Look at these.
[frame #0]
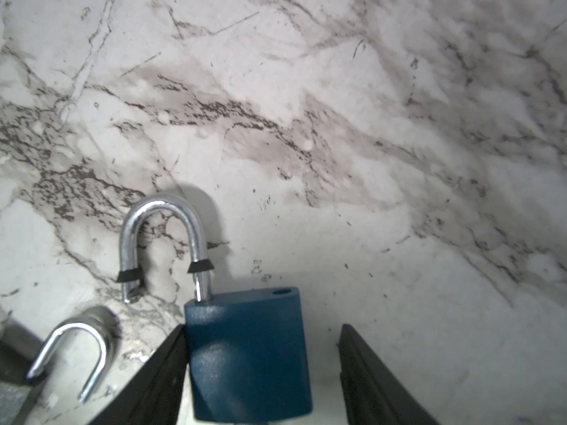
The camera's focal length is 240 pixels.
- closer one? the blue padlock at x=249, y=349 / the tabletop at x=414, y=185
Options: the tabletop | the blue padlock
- the blue padlock
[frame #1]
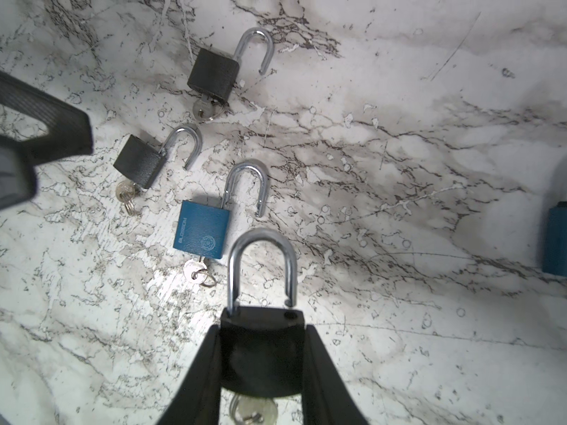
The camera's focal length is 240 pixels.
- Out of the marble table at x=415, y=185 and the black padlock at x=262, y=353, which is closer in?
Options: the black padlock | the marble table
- the black padlock
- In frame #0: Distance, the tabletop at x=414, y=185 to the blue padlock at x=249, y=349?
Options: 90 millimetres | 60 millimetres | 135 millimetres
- 90 millimetres
